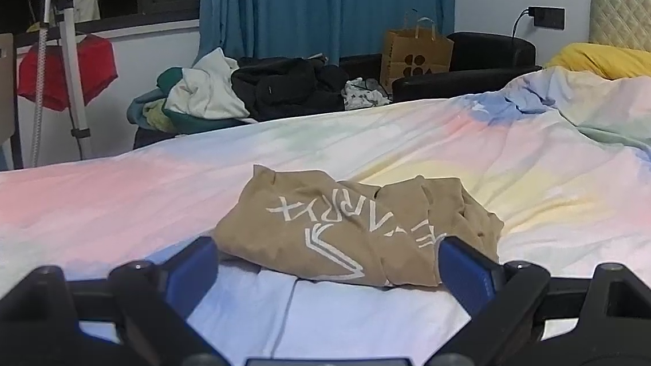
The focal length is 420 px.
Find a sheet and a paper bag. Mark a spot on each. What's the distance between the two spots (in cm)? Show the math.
Sheet: pixel (594, 170), depth ≈ 60.7 cm
Paper bag: pixel (412, 51), depth ≈ 184.8 cm
Offset across the image ≈ 47.8 cm
Depth offset = 184.8 - 60.7 = 124.1 cm
Distance = √(offset across the image² + depth offset²) = √(47.8² + 124.1²) = 133.0 cm
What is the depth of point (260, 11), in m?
1.865
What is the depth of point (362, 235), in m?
0.421
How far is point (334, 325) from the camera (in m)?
0.352
